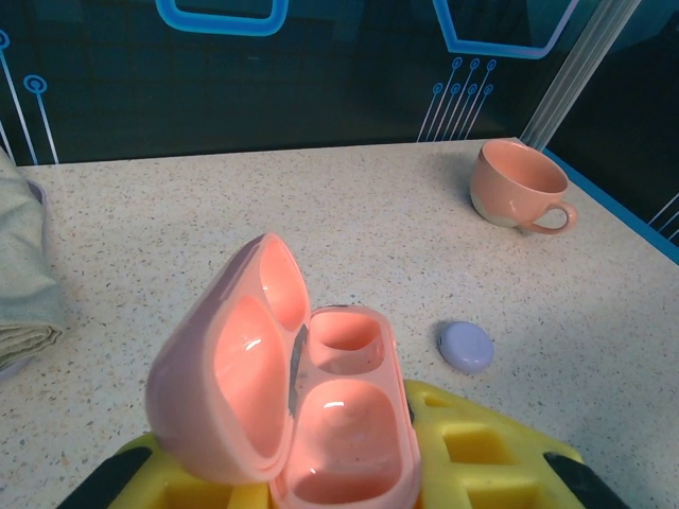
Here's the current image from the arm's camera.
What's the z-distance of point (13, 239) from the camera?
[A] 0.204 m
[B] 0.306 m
B

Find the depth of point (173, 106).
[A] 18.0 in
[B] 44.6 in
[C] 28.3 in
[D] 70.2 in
A

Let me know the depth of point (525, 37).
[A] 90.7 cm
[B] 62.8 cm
B

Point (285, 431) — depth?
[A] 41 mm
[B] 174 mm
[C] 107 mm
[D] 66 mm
D

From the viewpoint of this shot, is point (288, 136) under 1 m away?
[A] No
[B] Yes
B

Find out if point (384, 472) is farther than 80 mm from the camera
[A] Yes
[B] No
B

